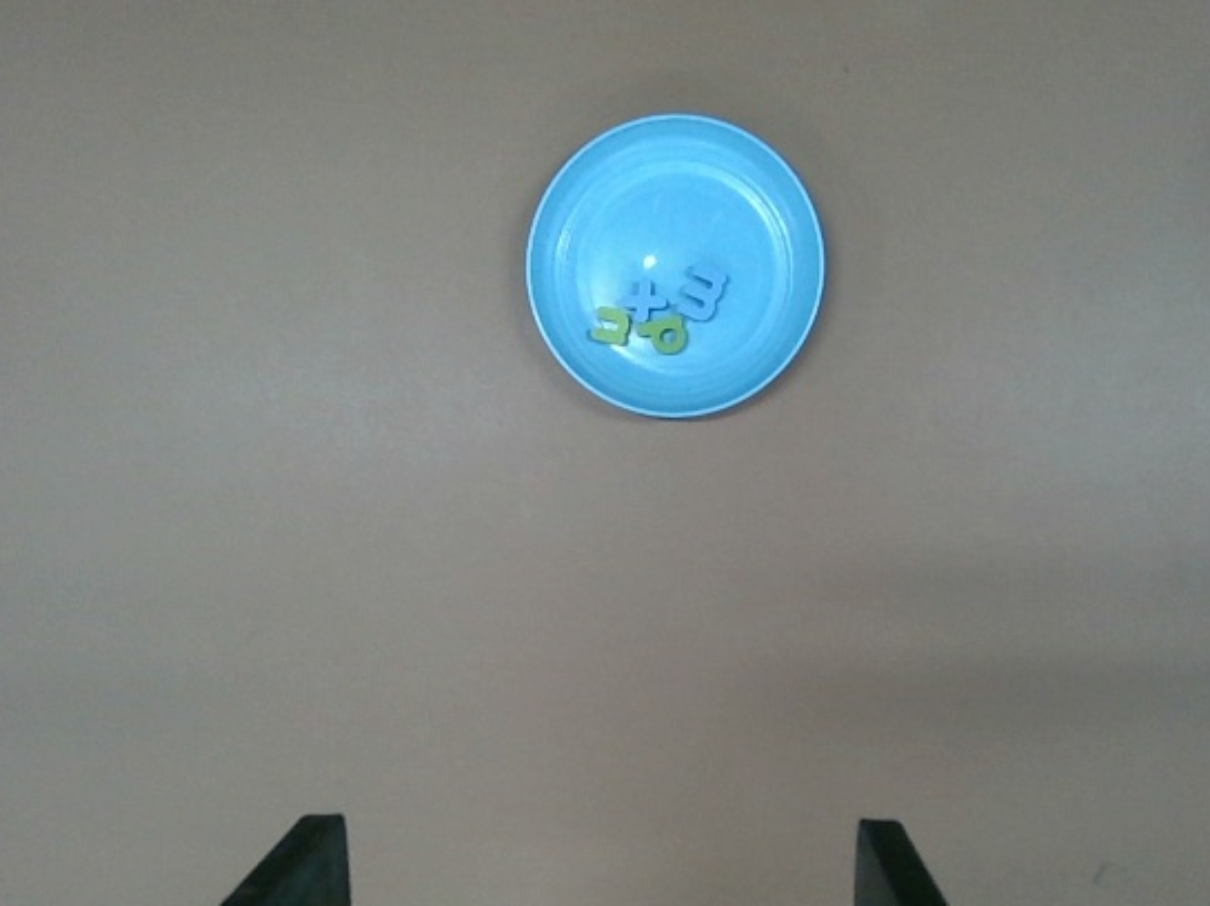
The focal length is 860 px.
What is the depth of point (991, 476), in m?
0.61
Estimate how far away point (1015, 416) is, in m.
0.61
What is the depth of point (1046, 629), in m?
0.62
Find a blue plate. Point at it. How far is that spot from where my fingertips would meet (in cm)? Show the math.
Where the fingertips would meet: pixel (601, 867), depth ≈ 16.4 cm
Blue plate: pixel (671, 192), depth ≈ 58.8 cm
Forward = object depth - fingertip depth = 58.8 - 16.4 = 42.4 cm
Right of the fingertips ≈ 2.1 cm
Down from the fingertips ≈ -30.2 cm
Total distance = sqrt(forward^2 + right^2 + down^2) = sqrt(42.4^2 + 2.1^2 + (-30.2)^2) = 52.1 cm
